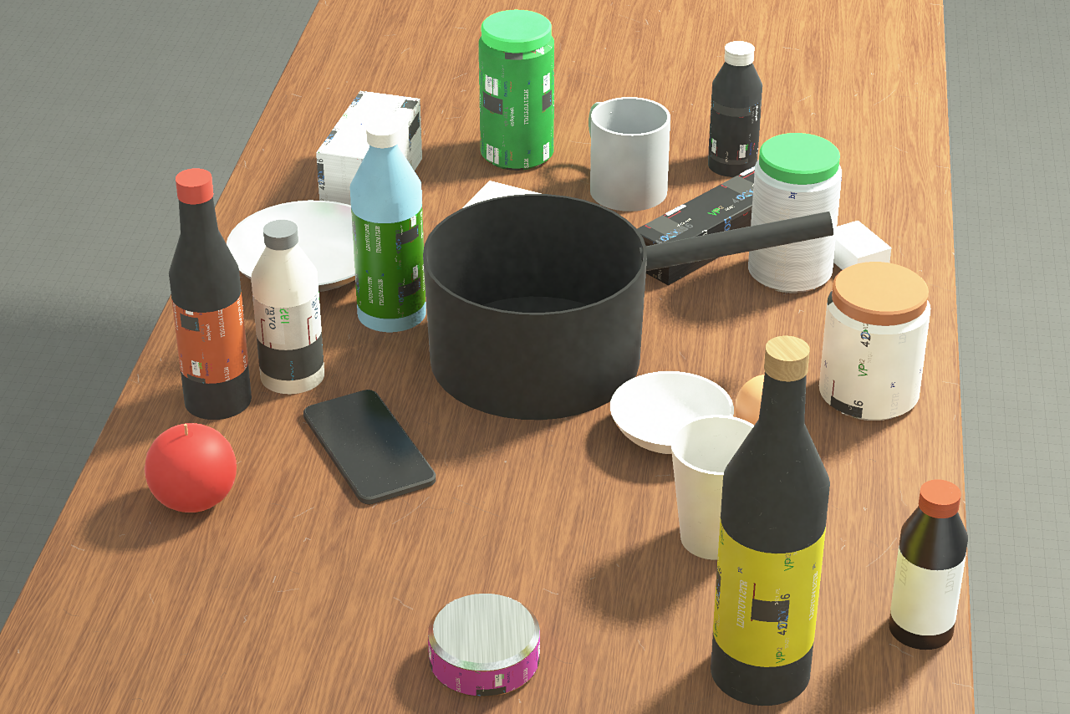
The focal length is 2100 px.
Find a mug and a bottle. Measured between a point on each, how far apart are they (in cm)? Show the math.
Mug: pixel (629, 153), depth ≈ 210.8 cm
Bottle: pixel (771, 543), depth ≈ 147.9 cm
Difference in the image plane ≈ 34.3 cm
Depth difference = 210.8 − 147.9 = 62.9 cm
Distance = √(difference in the image plane² + depth difference²) = √(34.3² + 62.9²) = 71.6 cm
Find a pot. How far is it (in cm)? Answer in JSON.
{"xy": [554, 275], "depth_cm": 199.7}
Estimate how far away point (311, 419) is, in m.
1.847
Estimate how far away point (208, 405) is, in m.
1.851
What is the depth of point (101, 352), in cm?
329.8
